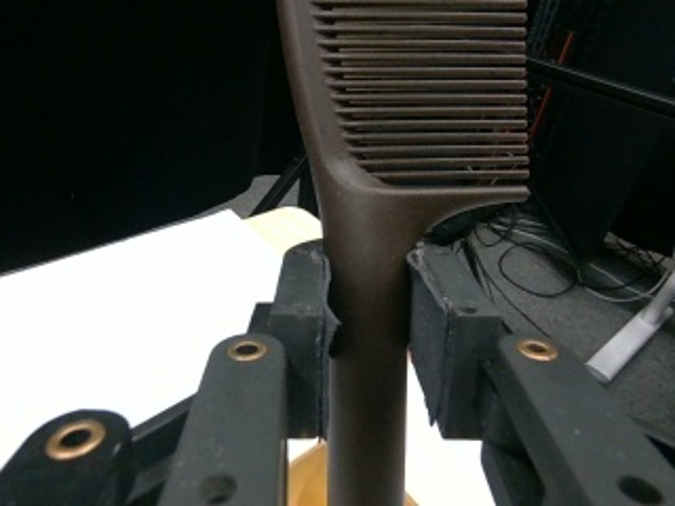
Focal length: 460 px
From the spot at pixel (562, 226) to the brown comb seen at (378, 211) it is 1694 mm.
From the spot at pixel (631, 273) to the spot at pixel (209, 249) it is 1694 mm.
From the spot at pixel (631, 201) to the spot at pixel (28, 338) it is 1777 mm.
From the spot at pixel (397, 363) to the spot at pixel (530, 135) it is 1888 mm.
